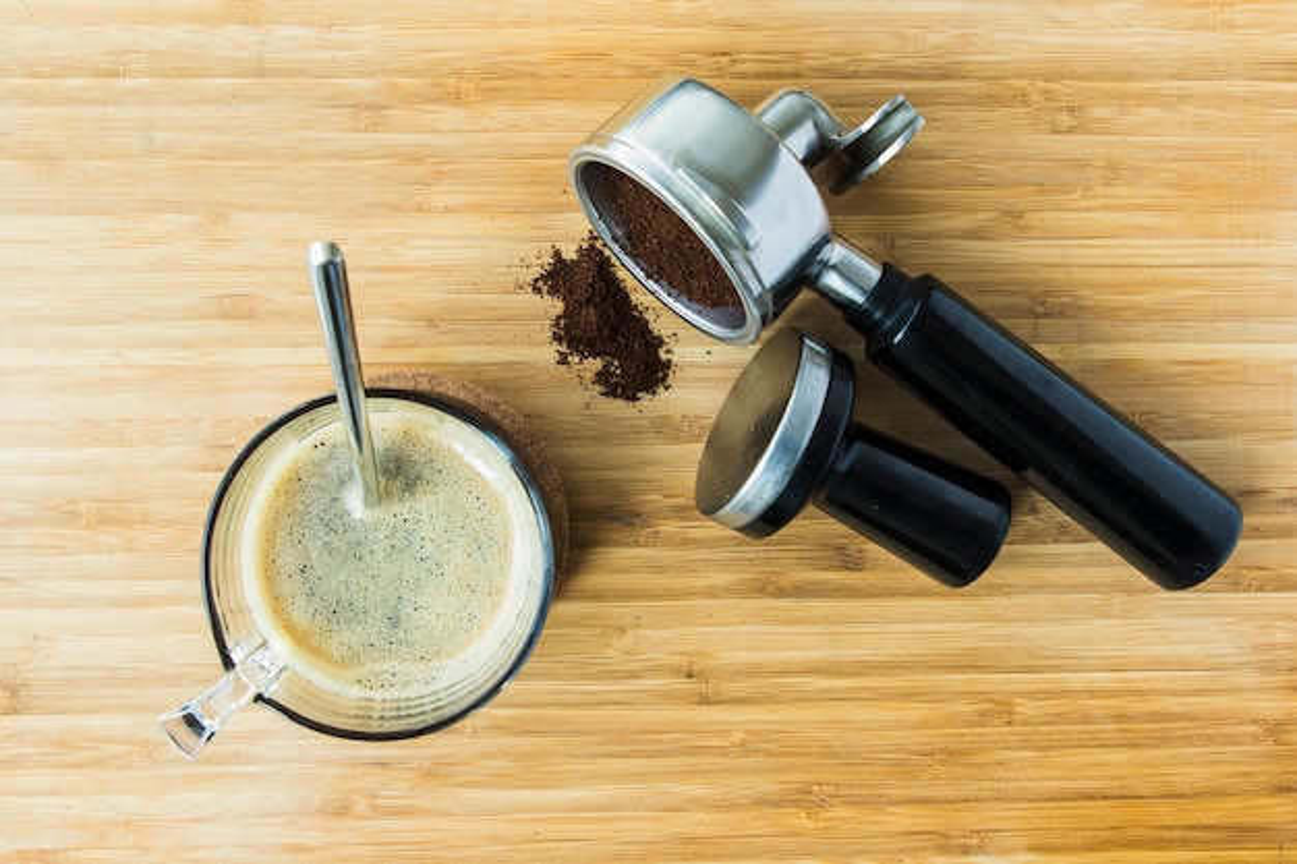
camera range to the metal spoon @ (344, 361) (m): 0.392
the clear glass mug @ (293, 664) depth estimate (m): 0.457
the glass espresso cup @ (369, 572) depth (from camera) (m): 0.458
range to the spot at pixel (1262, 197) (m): 0.505
